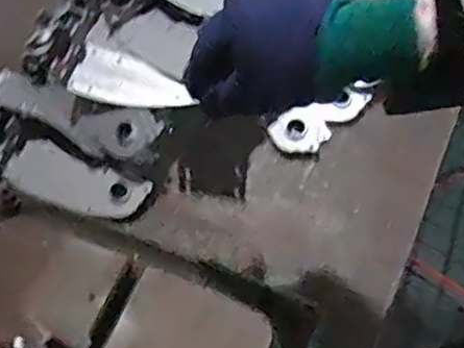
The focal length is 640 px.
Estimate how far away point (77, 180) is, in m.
0.719
